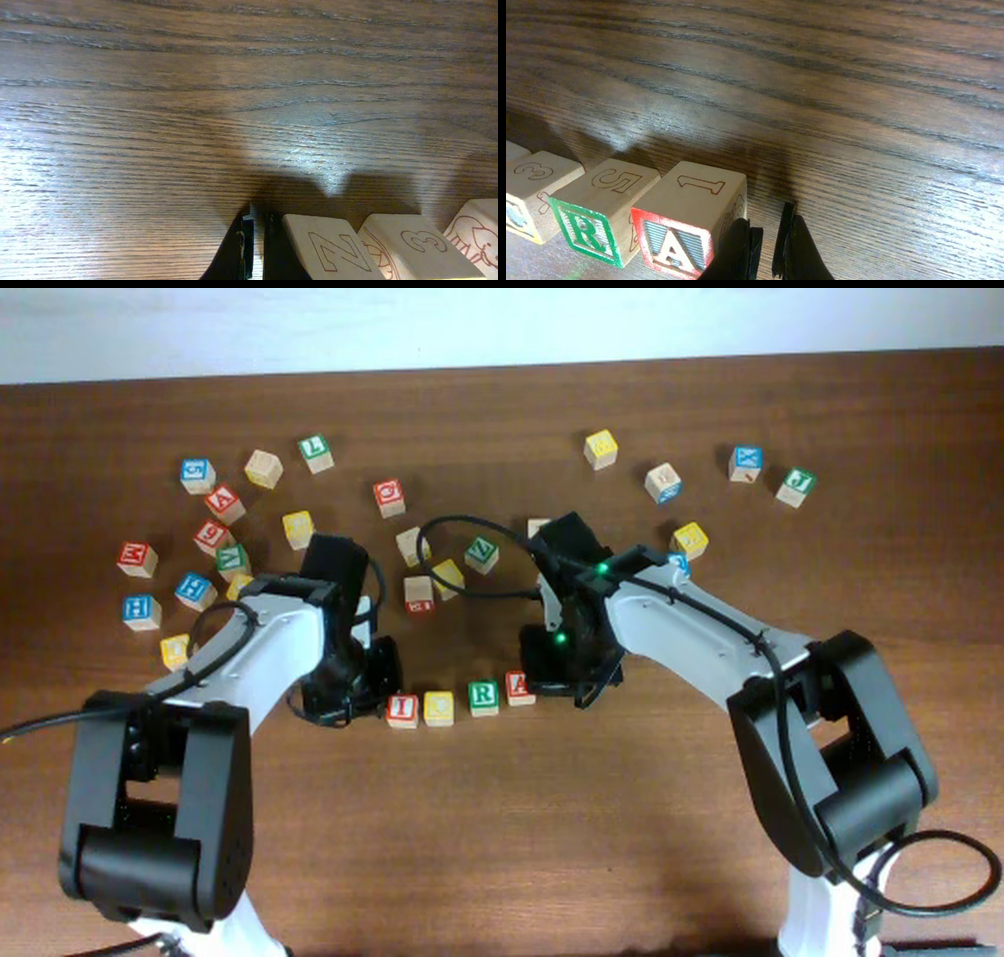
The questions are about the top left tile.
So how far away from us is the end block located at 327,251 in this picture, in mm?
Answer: Its depth is about 85 mm.
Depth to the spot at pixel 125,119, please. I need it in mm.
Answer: Maybe 69 mm.
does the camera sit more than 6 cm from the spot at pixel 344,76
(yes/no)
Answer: yes
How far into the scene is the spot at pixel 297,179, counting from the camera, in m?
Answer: Close to 0.090 m.
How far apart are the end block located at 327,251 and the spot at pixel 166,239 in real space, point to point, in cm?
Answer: I'd say 5.8 cm.
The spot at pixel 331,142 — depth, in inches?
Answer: The camera is 3.3 in from the spot at pixel 331,142.
